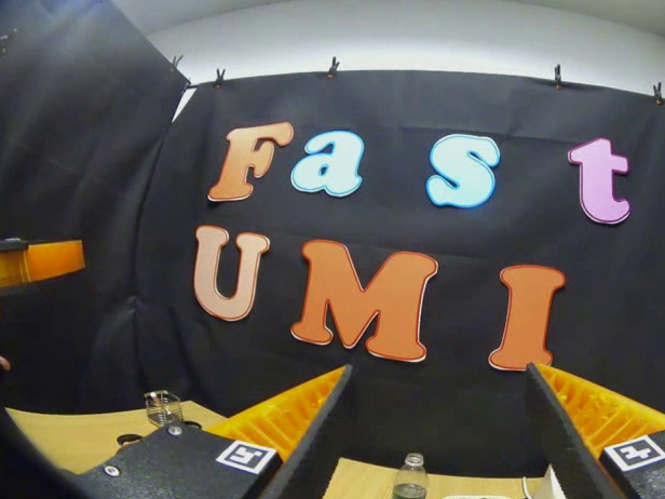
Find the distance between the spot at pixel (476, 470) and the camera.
21.0 inches.
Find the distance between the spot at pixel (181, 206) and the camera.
36.0 inches.
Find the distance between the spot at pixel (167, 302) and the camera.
34.0 inches.
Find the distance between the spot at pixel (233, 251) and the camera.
33.0 inches.
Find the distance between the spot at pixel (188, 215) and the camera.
35.7 inches.
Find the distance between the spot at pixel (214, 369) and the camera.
31.6 inches.
